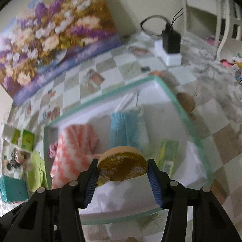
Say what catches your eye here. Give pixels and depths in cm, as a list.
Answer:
- round pack (122,166): 10.0 cm

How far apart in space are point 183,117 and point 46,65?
1.654 ft

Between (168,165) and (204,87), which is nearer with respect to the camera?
(168,165)

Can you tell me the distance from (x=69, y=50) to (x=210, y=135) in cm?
50.8

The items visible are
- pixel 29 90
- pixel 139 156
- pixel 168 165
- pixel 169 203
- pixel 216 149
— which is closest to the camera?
pixel 169 203

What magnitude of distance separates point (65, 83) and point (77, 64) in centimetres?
11.0

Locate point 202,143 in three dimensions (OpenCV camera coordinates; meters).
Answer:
(0.153, 0.038, 0.172)

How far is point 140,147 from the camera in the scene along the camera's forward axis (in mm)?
178

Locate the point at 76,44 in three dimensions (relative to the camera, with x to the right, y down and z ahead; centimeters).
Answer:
(-16.5, -29.1, 33.9)

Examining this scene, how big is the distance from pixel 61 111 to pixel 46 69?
9.91 inches

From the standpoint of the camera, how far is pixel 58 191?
0.209 ft

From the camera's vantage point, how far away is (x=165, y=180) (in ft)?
0.244

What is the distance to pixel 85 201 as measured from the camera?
2.39 inches

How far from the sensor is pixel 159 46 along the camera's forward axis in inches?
11.32

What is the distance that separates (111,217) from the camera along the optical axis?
0.149 meters

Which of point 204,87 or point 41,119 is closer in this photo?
point 204,87

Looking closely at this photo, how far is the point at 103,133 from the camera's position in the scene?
22.6cm

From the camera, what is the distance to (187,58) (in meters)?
0.277
